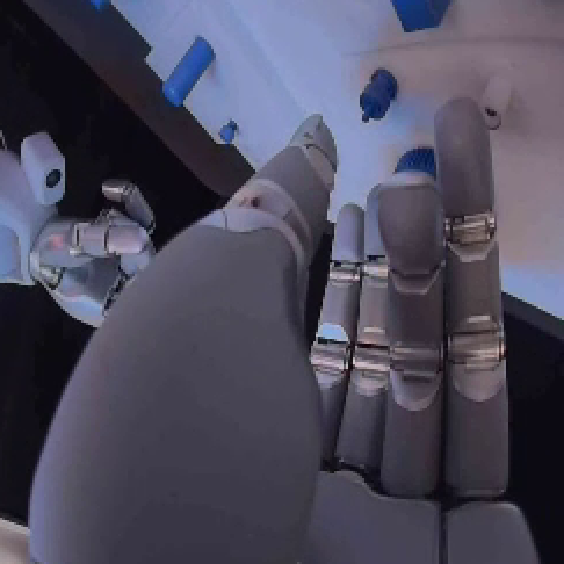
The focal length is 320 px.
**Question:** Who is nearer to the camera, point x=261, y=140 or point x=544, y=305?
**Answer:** Point x=544, y=305

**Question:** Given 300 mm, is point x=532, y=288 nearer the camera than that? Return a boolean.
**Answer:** True

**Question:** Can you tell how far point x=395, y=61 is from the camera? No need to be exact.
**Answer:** Roughly 117 mm

